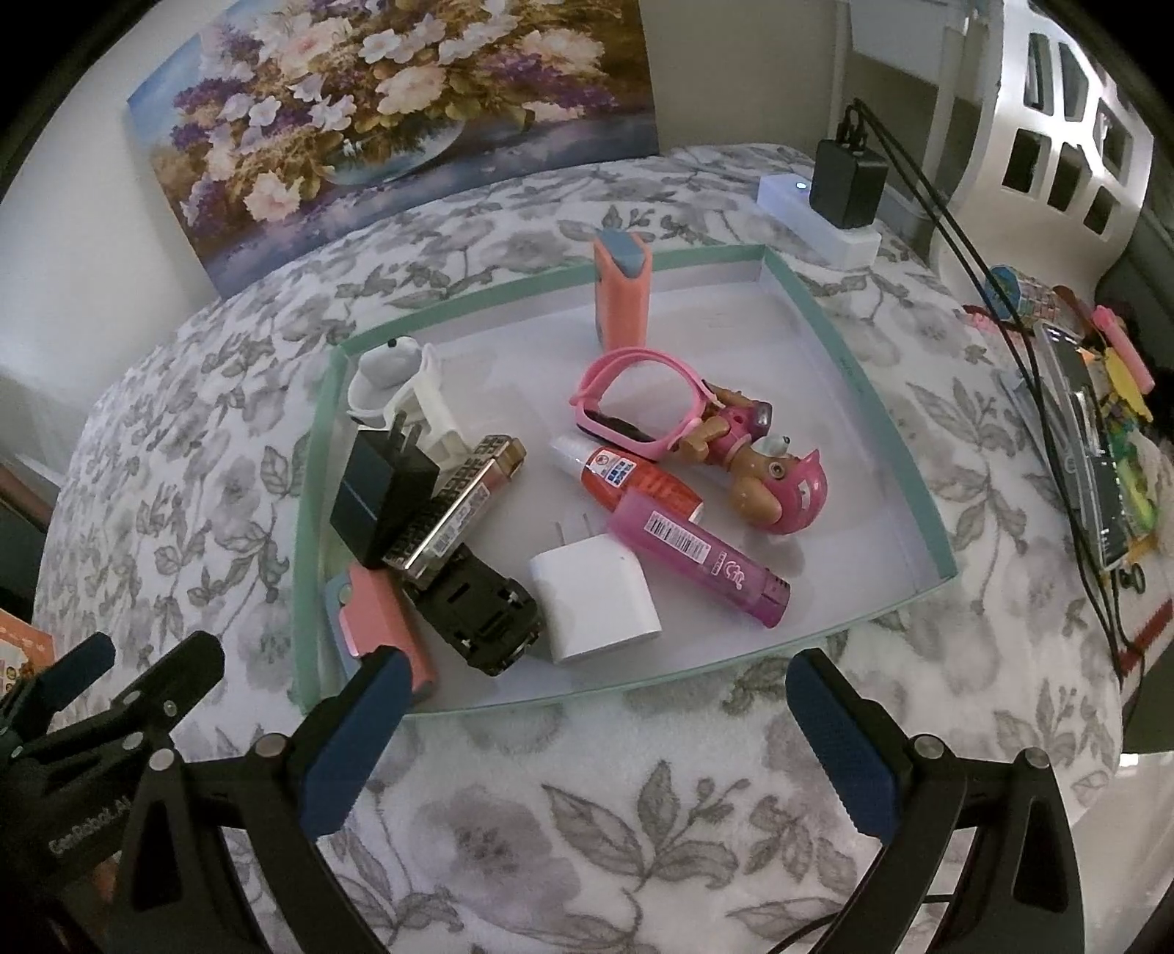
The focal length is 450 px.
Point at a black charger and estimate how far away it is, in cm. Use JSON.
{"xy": [844, 184], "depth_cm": 21.7}
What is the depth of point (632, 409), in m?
0.230
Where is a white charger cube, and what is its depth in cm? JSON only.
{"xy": [595, 599], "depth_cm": 16.4}
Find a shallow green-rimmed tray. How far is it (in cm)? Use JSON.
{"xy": [722, 324], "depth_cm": 24.8}
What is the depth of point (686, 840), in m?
0.146
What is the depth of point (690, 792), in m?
0.155
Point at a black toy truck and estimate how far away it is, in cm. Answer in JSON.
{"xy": [478, 610], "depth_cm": 16.0}
